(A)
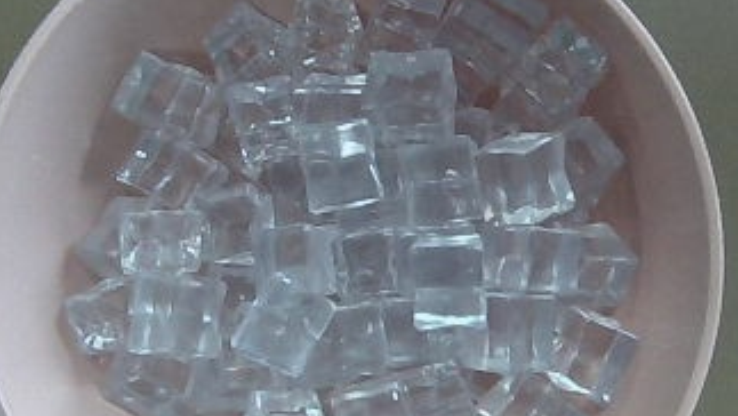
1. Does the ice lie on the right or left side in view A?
right
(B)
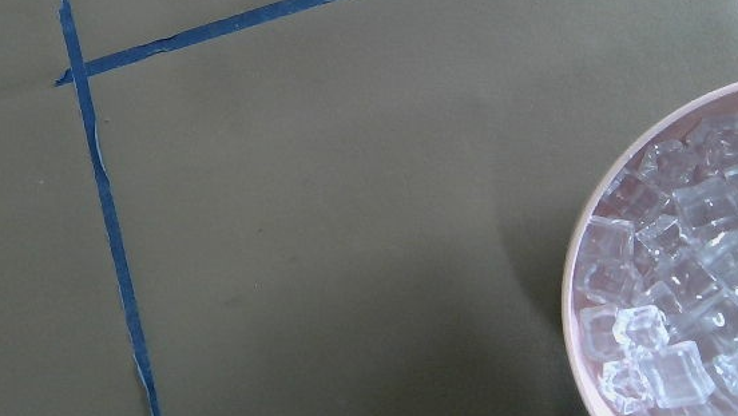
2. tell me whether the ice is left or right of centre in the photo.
right
